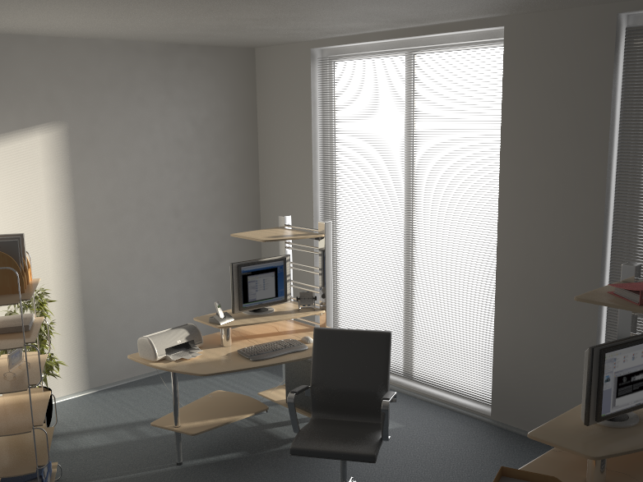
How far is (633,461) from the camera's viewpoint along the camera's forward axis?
340 cm

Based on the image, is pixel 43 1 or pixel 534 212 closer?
pixel 43 1

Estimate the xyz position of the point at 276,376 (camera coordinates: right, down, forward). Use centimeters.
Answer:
(-41, 124, 665)

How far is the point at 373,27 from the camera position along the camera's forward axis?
5.58 m

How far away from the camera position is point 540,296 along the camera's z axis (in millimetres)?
5143

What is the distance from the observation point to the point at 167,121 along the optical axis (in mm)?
6548

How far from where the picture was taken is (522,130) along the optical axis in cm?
509

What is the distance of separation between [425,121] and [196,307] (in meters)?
2.80

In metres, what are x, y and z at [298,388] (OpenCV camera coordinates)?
(-0.13, 0.87, 4.26)

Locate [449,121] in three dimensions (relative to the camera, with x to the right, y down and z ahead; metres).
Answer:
(0.98, -0.92, 5.61)

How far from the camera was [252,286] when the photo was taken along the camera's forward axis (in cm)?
537

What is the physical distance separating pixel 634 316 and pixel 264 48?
447 centimetres

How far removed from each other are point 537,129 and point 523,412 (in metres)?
2.06

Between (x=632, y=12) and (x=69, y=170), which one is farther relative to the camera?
(x=69, y=170)

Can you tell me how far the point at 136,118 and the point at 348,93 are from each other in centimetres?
185

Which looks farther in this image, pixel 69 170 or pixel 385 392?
pixel 69 170

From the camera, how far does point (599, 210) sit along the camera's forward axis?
4748 mm

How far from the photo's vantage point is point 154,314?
6.68 meters

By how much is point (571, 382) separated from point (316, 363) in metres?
1.87

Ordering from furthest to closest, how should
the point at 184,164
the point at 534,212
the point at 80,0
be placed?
the point at 184,164
the point at 534,212
the point at 80,0

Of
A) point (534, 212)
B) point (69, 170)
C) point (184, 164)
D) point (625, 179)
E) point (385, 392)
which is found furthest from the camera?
point (184, 164)

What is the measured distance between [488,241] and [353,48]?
6.93 ft

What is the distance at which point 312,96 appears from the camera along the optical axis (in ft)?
21.7
